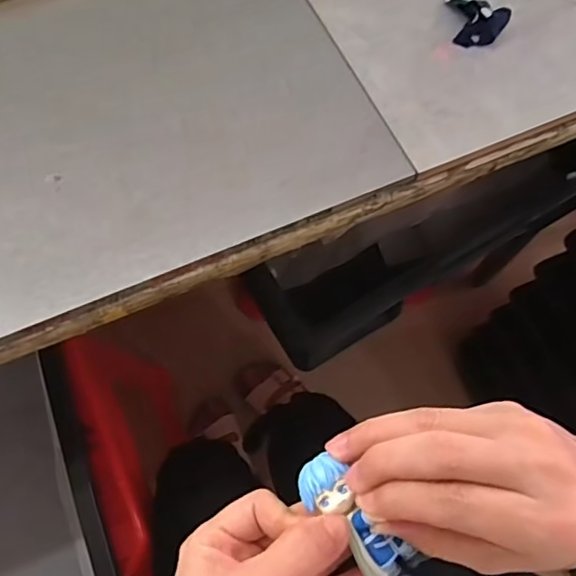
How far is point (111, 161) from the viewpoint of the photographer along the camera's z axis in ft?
1.194

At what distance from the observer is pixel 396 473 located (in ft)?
0.725

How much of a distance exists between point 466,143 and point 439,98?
0.039 m

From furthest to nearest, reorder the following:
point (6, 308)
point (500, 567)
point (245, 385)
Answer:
1. point (245, 385)
2. point (6, 308)
3. point (500, 567)

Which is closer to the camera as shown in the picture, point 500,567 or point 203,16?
point 500,567

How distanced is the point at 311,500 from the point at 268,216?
0.172 metres

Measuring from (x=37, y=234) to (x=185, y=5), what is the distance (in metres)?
0.201

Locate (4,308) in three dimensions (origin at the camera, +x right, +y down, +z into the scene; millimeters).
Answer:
(-166, 12, 325)

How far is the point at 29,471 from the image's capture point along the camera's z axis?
0.574 meters

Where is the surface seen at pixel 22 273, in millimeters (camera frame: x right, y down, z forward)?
(-160, -9, 335)

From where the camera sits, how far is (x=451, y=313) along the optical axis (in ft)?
3.798

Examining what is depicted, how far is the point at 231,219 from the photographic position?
0.353 metres

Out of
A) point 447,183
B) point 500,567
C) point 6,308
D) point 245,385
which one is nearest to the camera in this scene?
point 500,567

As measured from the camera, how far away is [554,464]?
0.218 metres

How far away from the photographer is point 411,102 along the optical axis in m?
0.387

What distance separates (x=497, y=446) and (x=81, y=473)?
0.375 metres

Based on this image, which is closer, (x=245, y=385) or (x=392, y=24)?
(x=392, y=24)

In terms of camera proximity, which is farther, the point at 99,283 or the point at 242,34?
the point at 242,34

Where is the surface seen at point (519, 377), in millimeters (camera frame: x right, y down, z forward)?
(336, 131, 855)

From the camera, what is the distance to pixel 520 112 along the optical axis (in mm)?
388

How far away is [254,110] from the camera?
1.247ft

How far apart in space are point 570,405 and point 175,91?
65.6 cm

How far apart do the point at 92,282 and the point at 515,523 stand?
249mm
